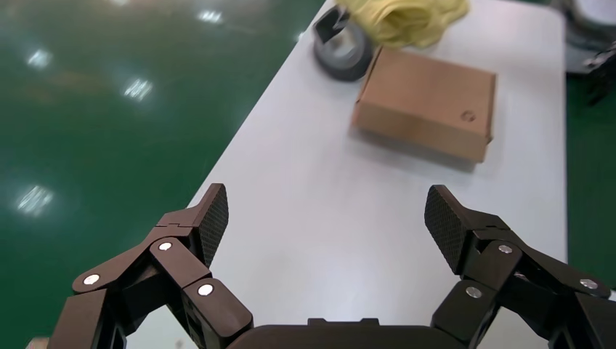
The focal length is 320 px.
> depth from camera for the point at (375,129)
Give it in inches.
20.7
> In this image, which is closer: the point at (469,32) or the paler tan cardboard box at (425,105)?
paler tan cardboard box at (425,105)
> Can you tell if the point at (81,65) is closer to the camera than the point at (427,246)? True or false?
False.
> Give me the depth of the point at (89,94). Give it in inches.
21.7
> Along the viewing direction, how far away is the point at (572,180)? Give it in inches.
21.8
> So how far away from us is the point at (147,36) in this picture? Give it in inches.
24.9
